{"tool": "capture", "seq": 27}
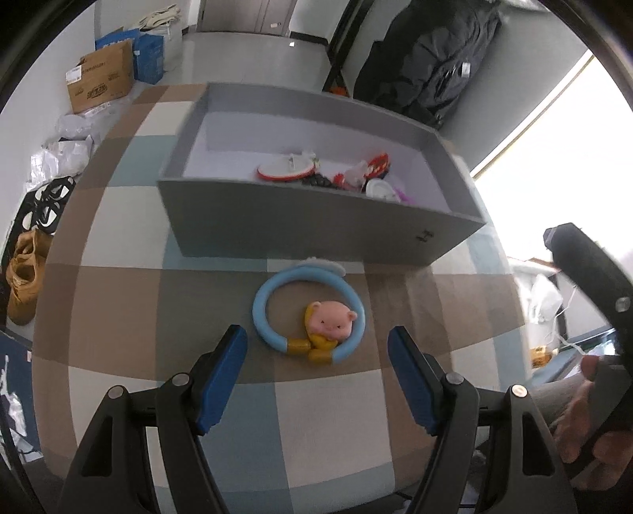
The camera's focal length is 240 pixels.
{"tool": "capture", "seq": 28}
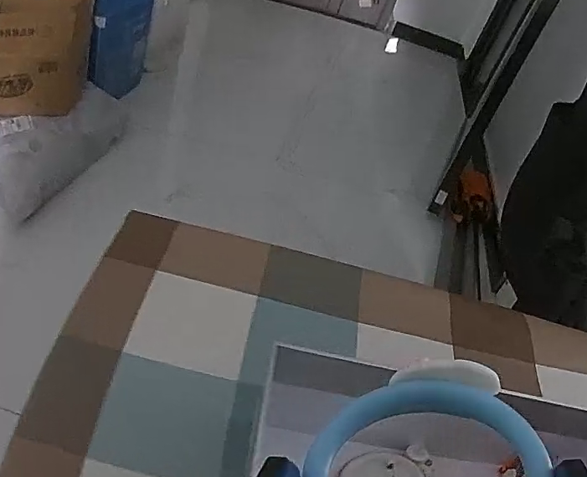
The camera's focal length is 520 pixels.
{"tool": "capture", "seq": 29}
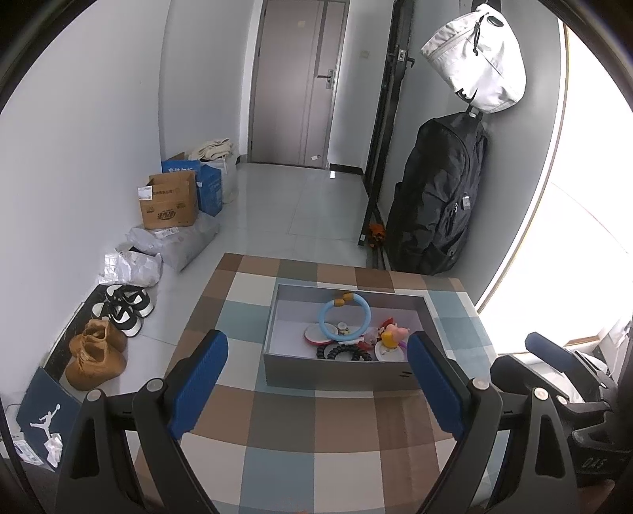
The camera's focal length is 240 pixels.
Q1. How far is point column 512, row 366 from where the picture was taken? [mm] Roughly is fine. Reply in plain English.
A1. Looking through the camera, point column 512, row 366 is about 85 millimeters away.

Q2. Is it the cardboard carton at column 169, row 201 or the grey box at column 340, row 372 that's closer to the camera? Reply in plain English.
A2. Depth-wise, of the cardboard carton at column 169, row 201 and the grey box at column 340, row 372, the nearer is the grey box.

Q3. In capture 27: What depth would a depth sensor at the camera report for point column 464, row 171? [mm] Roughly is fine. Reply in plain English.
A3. From the lens, point column 464, row 171 is about 275 millimeters away.

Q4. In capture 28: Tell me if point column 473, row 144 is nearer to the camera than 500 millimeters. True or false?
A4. False.

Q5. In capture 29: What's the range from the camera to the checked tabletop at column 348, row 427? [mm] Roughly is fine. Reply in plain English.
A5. Along the camera's viewing axis, the checked tabletop at column 348, row 427 is 204 millimeters out.

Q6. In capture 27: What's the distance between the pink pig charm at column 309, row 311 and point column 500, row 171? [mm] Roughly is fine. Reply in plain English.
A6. Measured in 3D, the distance from the pink pig charm at column 309, row 311 to point column 500, row 171 is 499 millimeters.

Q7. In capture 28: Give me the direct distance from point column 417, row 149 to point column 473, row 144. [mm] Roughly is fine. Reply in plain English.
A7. Measured point to point, point column 417, row 149 and point column 473, row 144 are 386 millimeters apart.

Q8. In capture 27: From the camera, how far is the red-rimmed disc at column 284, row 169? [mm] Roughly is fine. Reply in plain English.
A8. Measured from the camera, the red-rimmed disc at column 284, row 169 is 161 millimeters away.

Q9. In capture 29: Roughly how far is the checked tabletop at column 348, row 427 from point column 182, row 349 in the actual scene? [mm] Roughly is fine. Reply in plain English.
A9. The Euclidean distance from the checked tabletop at column 348, row 427 to point column 182, row 349 measures 204 millimeters.

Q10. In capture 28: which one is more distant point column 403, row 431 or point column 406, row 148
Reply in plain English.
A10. Of the pair point column 403, row 431 and point column 406, row 148, the one farther out is point column 406, row 148.

